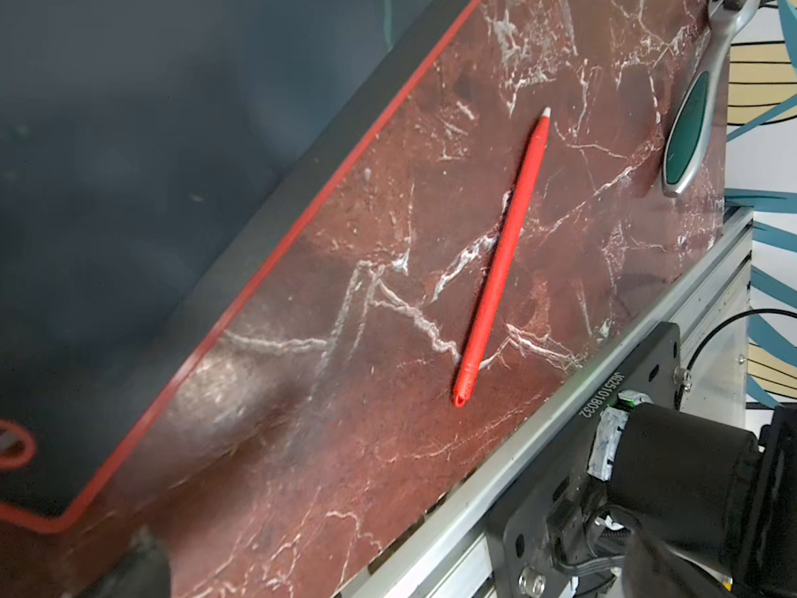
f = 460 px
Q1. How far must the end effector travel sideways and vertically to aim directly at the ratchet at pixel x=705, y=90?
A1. 7.3 inches right / 2.6 inches up

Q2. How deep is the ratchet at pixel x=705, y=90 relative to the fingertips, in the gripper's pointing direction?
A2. 9.1 inches

